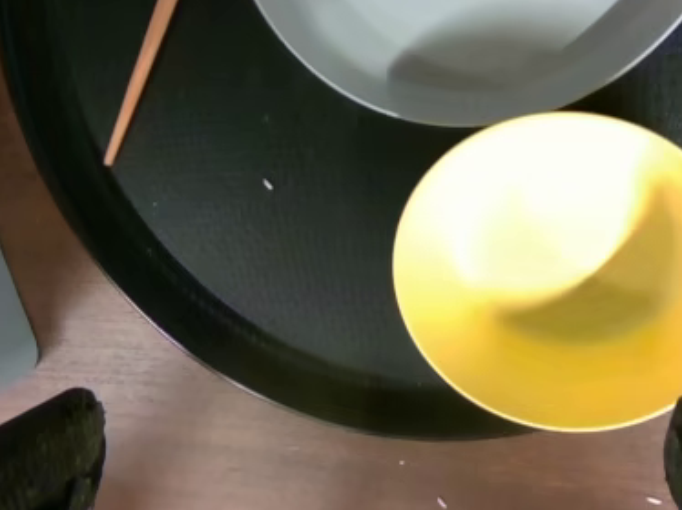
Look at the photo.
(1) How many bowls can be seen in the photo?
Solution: Two bowls
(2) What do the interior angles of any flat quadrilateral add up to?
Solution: They add up to 360 degrees.
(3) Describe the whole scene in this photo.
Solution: A round black tray sits on a brown wood-look table, holding a yellow bowl, a grey bowl and a thin orange-brown stick. Small white bits are scattered on the tray and table. Dark gripper fingers show at the lower left and right edges, and part of a grey object is visible at the left.
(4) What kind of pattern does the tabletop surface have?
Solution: A wood-grain pattern
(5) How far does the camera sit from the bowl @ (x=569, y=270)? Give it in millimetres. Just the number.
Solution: 248
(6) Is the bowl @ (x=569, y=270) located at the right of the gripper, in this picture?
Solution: Yep
